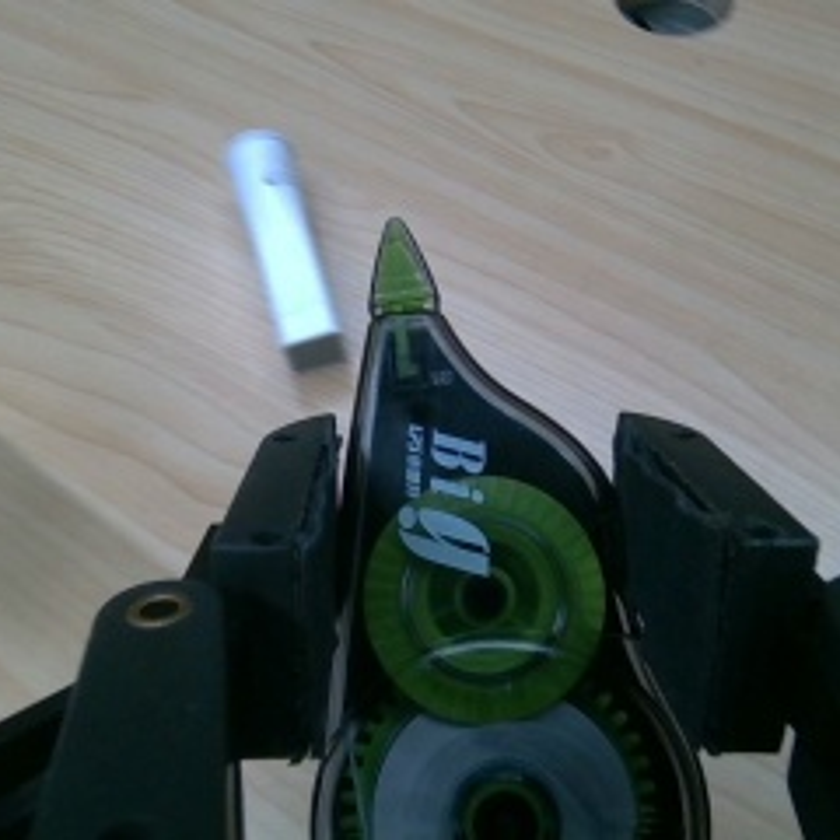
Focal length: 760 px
1. Farther one, the white stick-shaped eraser or the dark correction tape dispenser?
The white stick-shaped eraser.
2. How far is the dark correction tape dispenser at pixel column 467, row 579 located from the white stick-shaped eraser at pixel column 285, row 264? No need to be exact.
~7 in.
